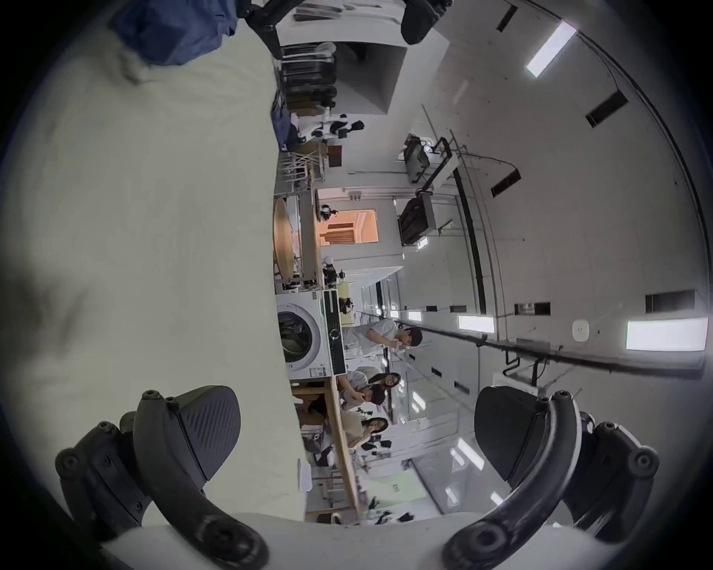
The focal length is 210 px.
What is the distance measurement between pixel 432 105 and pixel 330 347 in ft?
21.882

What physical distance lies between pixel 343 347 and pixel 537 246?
491.1 centimetres

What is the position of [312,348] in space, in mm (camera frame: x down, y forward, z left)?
(412, 1319, 286)

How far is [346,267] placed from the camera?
6.414 metres

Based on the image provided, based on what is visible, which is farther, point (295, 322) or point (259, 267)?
point (295, 322)

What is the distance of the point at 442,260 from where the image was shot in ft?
26.186

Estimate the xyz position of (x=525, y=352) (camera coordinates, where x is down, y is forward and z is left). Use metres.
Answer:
(1.064, 2.513, -2.661)

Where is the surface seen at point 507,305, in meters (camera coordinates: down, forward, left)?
(0.541, 4.730, -4.045)

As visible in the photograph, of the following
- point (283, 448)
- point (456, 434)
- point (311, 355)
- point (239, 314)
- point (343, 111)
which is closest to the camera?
point (239, 314)

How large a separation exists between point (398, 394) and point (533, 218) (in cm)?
800.5

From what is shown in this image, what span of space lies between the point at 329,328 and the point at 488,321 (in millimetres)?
3195

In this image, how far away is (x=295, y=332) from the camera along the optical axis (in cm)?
135.3

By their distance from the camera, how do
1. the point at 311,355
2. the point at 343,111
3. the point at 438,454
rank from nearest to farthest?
the point at 311,355, the point at 343,111, the point at 438,454

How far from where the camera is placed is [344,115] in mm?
2893

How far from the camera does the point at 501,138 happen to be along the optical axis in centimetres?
375.5

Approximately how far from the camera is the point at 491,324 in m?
3.168

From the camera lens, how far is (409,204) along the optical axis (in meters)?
5.607

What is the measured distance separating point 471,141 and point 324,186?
187.06 inches

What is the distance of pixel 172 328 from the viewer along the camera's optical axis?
0.751 ft

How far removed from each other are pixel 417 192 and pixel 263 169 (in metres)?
6.052

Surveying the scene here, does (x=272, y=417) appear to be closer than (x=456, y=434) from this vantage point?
Yes

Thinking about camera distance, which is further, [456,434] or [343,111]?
[456,434]

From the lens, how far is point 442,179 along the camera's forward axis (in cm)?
408.7
